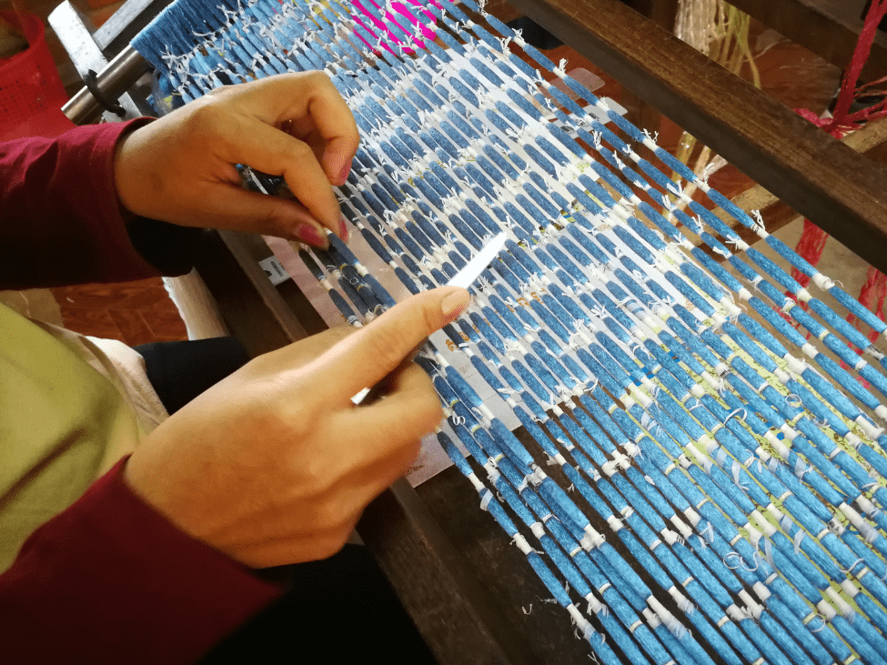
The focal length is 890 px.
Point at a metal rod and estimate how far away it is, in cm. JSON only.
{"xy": [107, 85], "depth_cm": 65.0}
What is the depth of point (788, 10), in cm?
58.8
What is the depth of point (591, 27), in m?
0.485
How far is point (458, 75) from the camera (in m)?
0.537
